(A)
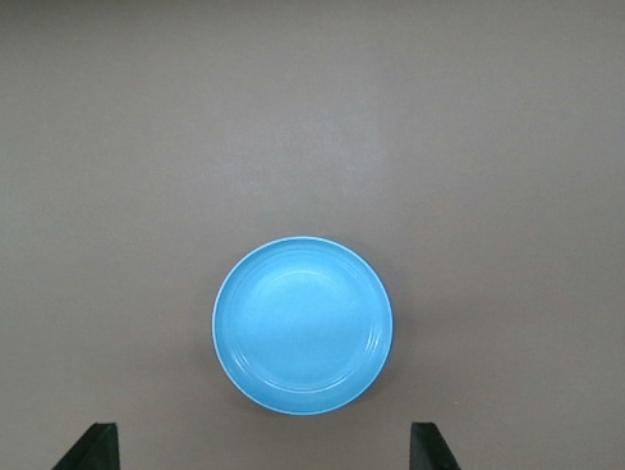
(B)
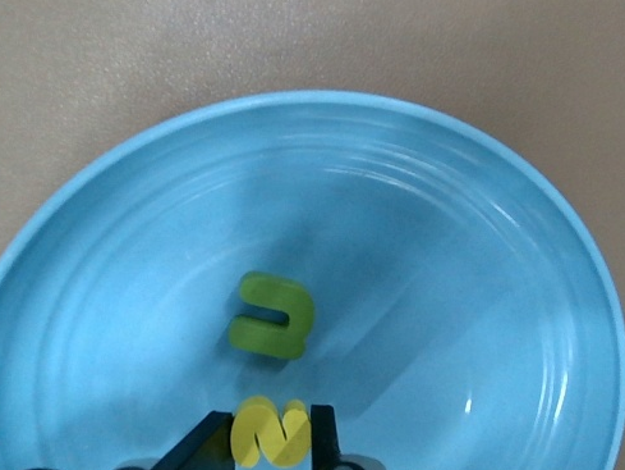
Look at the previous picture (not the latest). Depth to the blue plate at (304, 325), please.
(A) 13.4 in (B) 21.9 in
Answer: (B)
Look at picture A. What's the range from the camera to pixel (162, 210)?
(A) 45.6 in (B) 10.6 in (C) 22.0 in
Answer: (C)
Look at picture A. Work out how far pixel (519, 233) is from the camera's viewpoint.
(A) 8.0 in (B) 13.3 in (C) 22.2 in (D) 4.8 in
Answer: (C)
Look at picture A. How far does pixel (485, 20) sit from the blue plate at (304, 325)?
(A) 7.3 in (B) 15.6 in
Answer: (B)
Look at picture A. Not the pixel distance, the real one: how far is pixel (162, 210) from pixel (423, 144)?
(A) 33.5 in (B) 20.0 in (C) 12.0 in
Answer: (C)
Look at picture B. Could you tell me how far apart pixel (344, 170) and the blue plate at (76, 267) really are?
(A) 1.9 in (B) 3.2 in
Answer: (B)
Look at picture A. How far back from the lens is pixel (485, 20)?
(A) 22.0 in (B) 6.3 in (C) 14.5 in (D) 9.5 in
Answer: (A)
